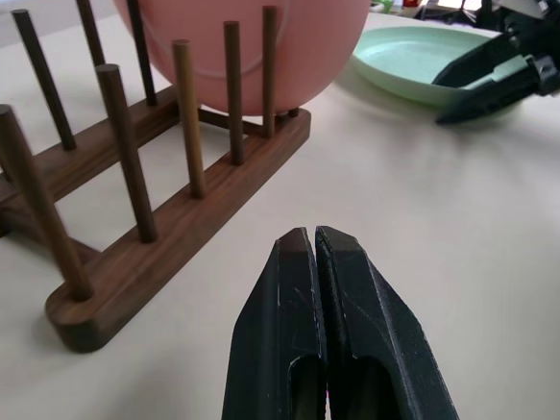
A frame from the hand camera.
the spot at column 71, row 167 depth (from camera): 22.9 centimetres
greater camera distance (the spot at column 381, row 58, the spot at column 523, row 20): the spot at column 381, row 58
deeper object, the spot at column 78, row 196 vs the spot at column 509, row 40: the spot at column 509, row 40
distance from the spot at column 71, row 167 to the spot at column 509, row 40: 33.3 centimetres
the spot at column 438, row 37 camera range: 46.3 centimetres
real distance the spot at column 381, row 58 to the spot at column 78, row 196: 35.3 centimetres
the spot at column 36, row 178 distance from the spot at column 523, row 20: 31.9 centimetres
